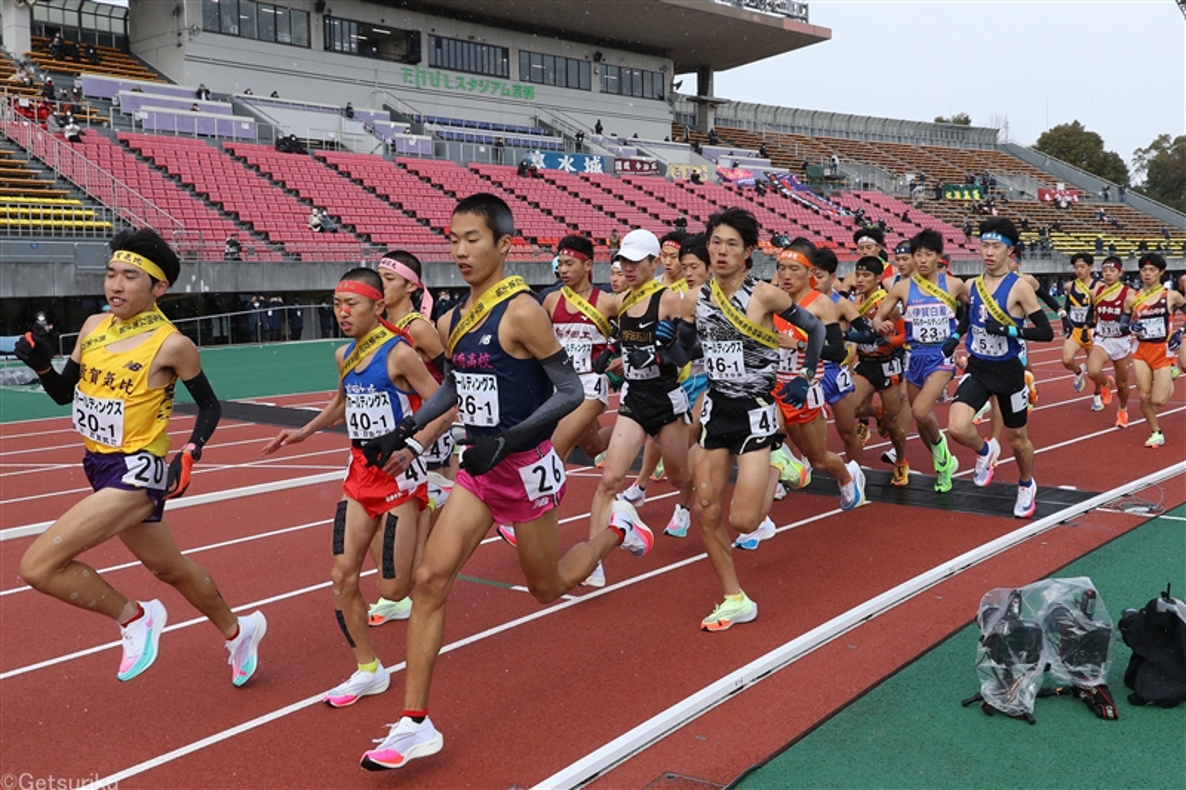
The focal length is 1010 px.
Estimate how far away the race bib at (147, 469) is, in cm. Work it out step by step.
Opposite edges: (121, 477), (167, 477)
Real size ≈ 23.1 cm
Size in the image = 167 − 121 = 46 px
Depth = focal length × real size / size in the image = 1010 × 23.1 / 46 = 507.2 cm
